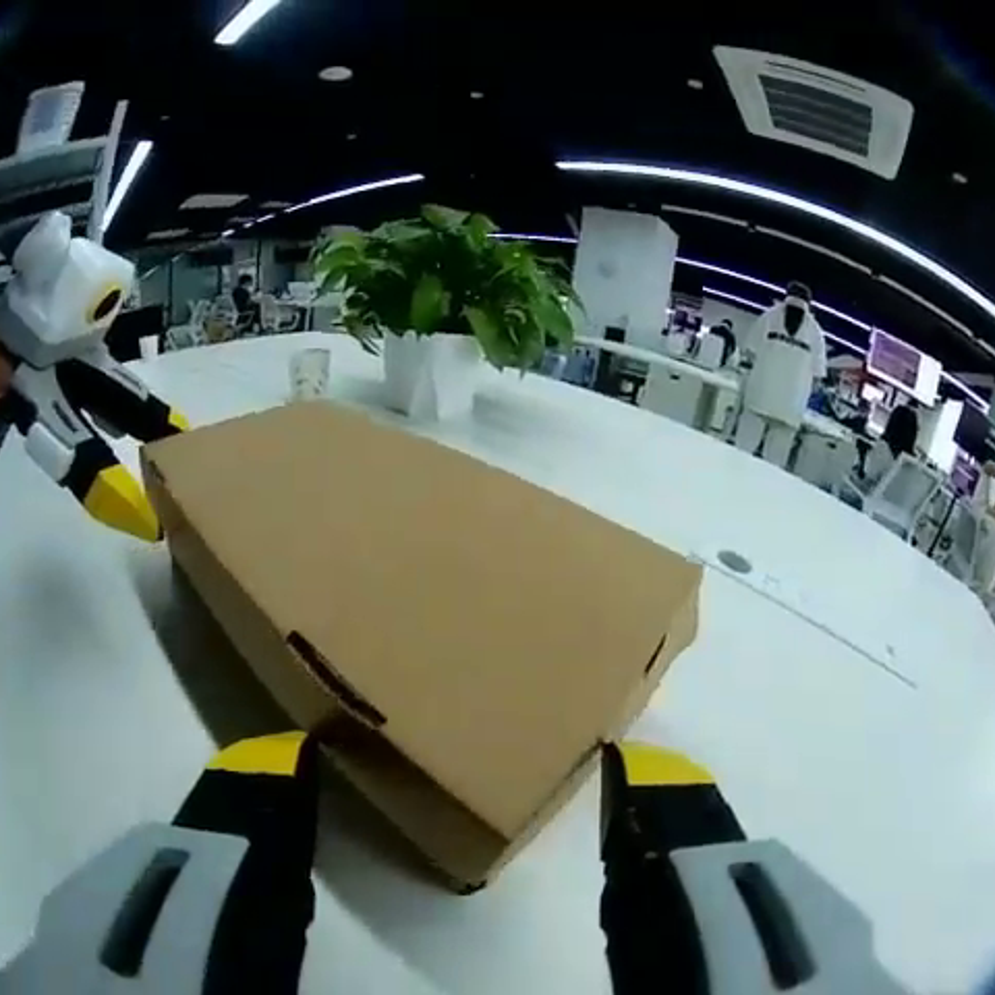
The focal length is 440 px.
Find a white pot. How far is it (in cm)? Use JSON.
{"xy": [430, 367], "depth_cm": 56.4}
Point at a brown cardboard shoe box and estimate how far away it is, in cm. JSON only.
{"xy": [448, 620], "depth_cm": 12.1}
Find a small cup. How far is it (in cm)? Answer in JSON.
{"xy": [309, 363], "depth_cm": 60.6}
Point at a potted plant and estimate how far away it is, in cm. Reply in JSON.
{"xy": [452, 299], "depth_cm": 48.7}
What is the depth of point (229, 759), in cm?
8.5
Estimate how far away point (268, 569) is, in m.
0.132
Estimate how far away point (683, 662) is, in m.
0.250
